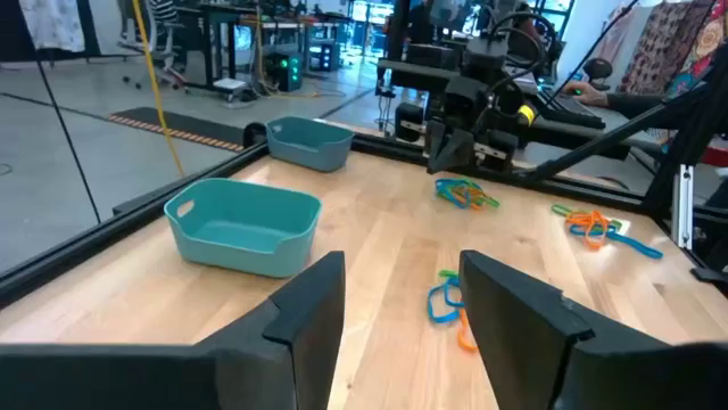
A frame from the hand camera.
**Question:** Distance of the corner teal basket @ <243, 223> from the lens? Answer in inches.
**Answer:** 18.2 inches

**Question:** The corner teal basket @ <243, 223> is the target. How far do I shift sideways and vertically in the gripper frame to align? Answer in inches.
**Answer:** 6.5 inches to the left, 4.7 inches down

